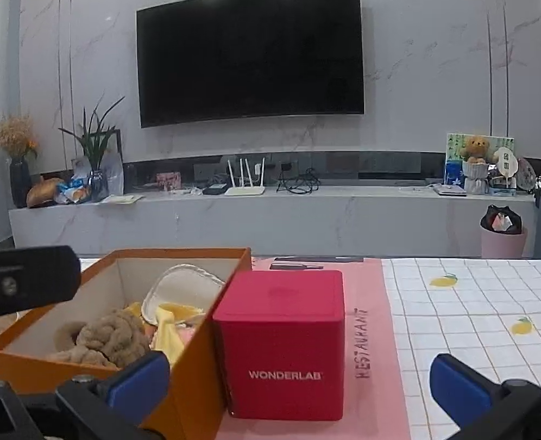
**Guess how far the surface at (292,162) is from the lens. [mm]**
2109 millimeters

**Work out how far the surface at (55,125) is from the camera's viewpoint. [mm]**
2321 millimeters

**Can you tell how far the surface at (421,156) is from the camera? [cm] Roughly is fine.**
197 centimeters

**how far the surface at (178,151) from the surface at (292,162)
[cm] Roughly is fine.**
63 centimeters

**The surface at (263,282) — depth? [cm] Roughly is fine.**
42 centimeters

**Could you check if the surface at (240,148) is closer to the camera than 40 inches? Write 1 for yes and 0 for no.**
0

